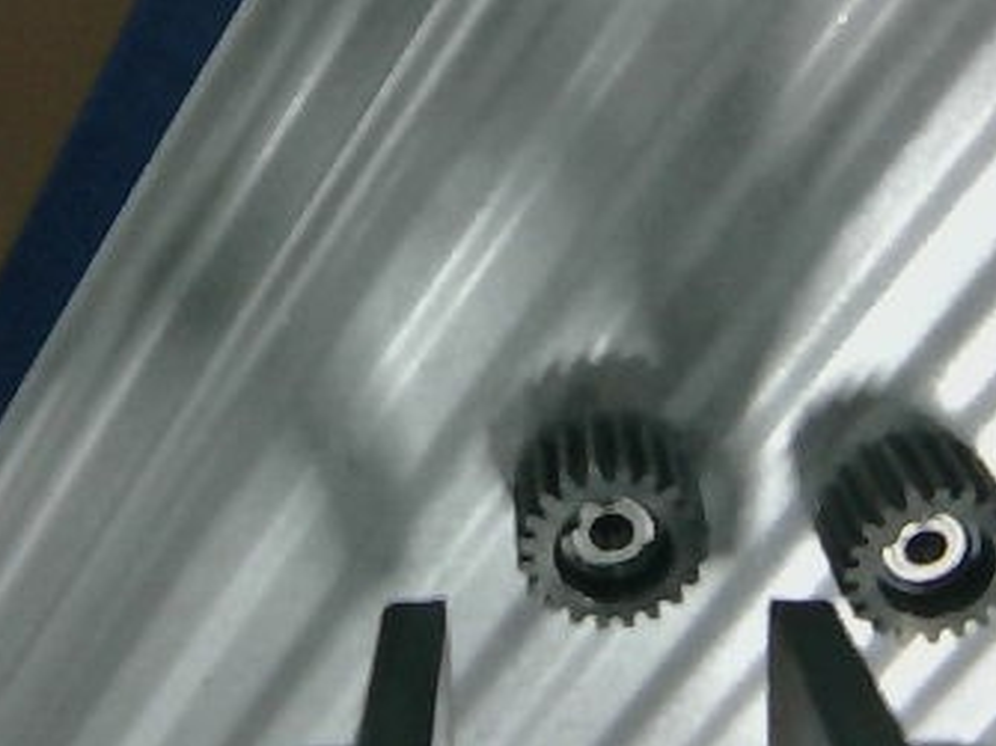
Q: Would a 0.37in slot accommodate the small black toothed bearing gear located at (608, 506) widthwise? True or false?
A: false
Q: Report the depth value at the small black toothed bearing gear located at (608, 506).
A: Depth: 6in.
